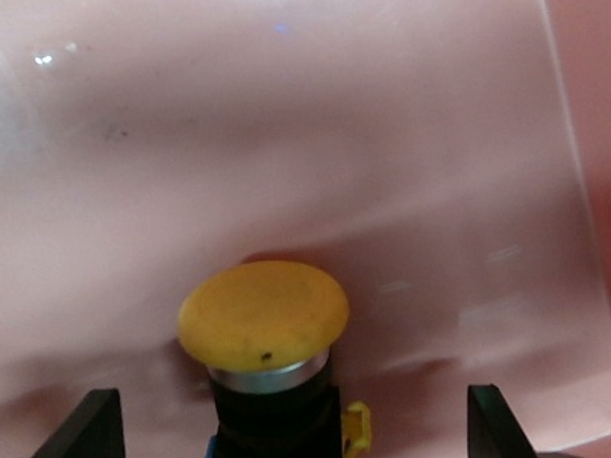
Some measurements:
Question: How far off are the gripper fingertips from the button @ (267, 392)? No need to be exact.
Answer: My estimate: 3 centimetres.

